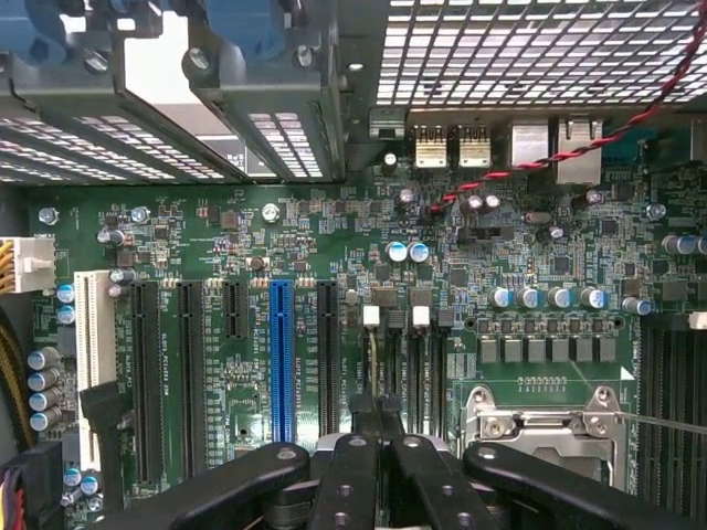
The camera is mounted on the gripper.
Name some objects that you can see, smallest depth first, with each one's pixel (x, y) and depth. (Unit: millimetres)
1. blue plastic latch: [255, 27]; 74 mm
2. blue plastic latch: [33, 31]; 75 mm
3. metal ventilation grille: [436, 52]; 113 mm
4. metal ventilation grille: [284, 133]; 115 mm
5. white expansion slot: [94, 307]; 182 mm
6. silver capacitor: [560, 297]; 185 mm
7. silver capacitor: [527, 297]; 185 mm
8. silver capacitor: [592, 297]; 185 mm
9. silver capacitor: [499, 297]; 185 mm
10. black expansion slot: [235, 292]; 186 mm
11. blue expansion slot: [281, 292]; 187 mm
12. black memory slot: [328, 329]; 187 mm
13. black memory slot: [190, 321]; 188 mm
14. silver capacitor: [672, 244]; 188 mm
15. silver capacitor: [40, 381]; 189 mm
16. silver capacitor: [631, 305]; 189 mm
17. silver capacitor: [42, 401]; 190 mm
18. silver capacitor: [40, 421]; 190 mm
19. silver capacitor: [45, 357]; 190 mm
20. black memory slot: [147, 373]; 191 mm

